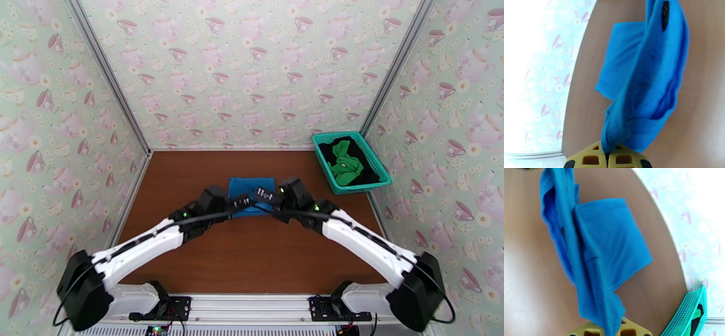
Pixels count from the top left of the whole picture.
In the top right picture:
Input: Could you estimate how far the spot at (662, 106) is from the camera in metres?
Output: approximately 0.207 meters
Input: Under 0.9 meters from the camera, the spot at (587, 100)? Yes or no?
Output: yes
Input: please estimate depth for the spot at (683, 129)
In metres, please.
Output: approximately 0.184 meters
Input: Please compute the straight-line distance between the spot at (587, 100) and the spot at (629, 56). In metres, please.
Output: approximately 0.213 meters
Input: What distance is the spot at (523, 94) from the camera at in metres?
Output: approximately 0.395 meters
Input: If I'm looking through this camera, how far away is the spot at (629, 56) in metres?
Output: approximately 0.290 meters
Input: the depth at the spot at (620, 7) in metres?
Output: approximately 0.329 meters
